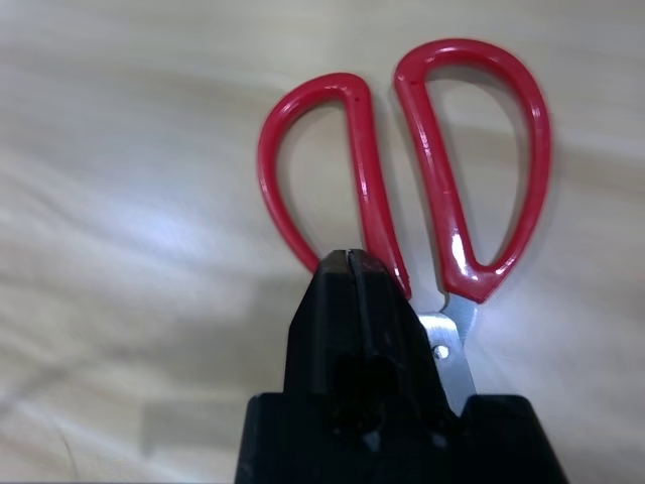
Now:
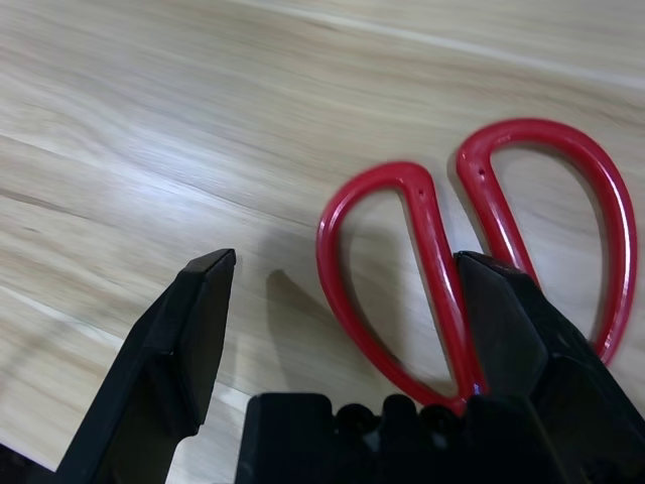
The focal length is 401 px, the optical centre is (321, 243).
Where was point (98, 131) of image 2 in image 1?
[31, 185]
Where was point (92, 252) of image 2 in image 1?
[21, 313]
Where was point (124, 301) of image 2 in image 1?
[54, 366]
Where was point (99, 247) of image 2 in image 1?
[29, 307]
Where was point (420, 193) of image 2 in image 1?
moved
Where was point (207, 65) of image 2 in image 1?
[142, 115]
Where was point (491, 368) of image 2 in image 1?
on the gripper
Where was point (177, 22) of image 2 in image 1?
[113, 74]
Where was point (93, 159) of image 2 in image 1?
[25, 215]
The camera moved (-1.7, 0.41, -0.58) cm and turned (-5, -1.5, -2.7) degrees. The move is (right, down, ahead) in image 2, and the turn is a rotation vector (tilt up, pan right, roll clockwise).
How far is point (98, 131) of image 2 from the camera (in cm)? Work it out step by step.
Same point in image 1: (31, 185)
Lens distortion: small
With the camera's turn undone = (31, 185) rotated by (5, 1.5, 2.7) degrees = (46, 137)
Disparity in x = 46 - 98 = -52 px
Pixels from centre = 46 - 321 = -275 px
Depth = (focal length * move right - pixels from centre * move ahead) / disparity = (401 * (-1.7) - (-275) * (-0.58)) / (-52) = (-681.7 - 159.5) / (-52) = -841.2 / (-52) = 16.2 cm
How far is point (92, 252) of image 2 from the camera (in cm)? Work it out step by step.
Same point in image 1: (21, 313)
Lens distortion: small
With the camera's turn undone = (21, 313) rotated by (5, 1.5, 2.7) degrees = (38, 263)
Disparity in x = 38 - 92 = -54 px
Pixels from centre = 38 - 321 = -283 px
Depth = (focal length * move right - pixels from centre * move ahead) / disparity = (401 * (-1.7) - (-283) * (-0.58)) / (-54) = (-681.7 - 164.14) / (-54) = -845.84 / (-54) = 15.7 cm
